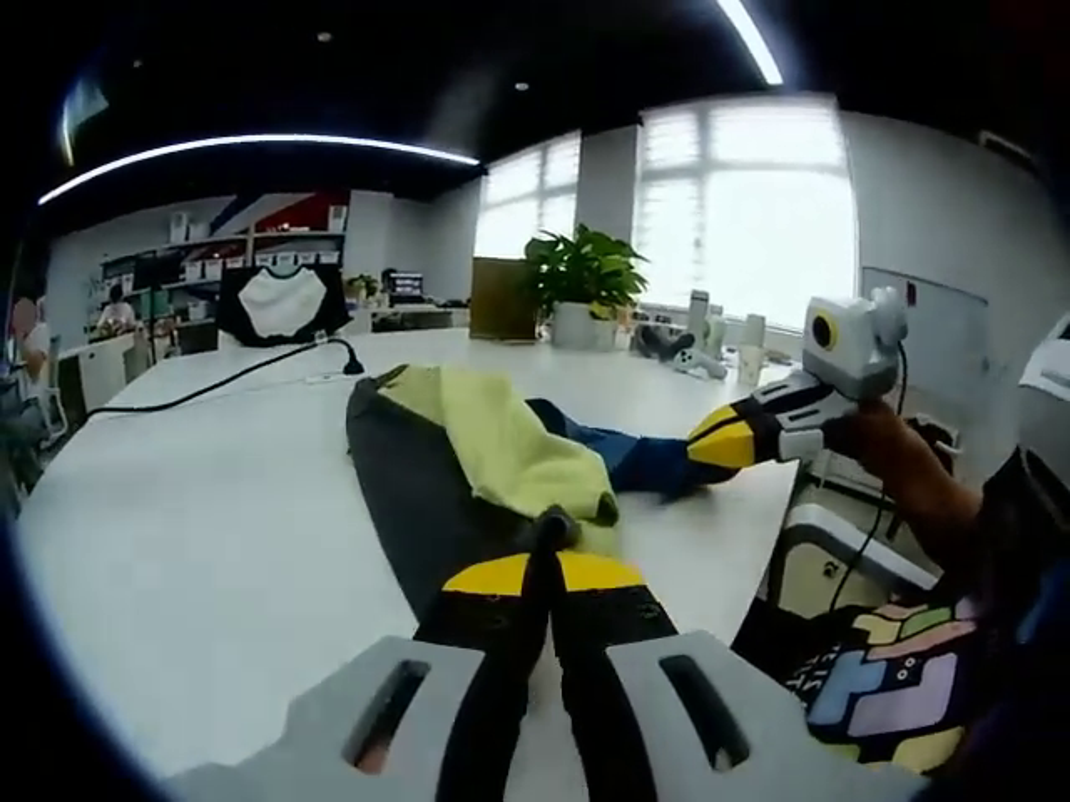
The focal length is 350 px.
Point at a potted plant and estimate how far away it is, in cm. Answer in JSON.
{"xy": [585, 276], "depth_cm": 93.0}
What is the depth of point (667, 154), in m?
2.196
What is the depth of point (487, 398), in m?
0.289
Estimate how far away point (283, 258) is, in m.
3.432
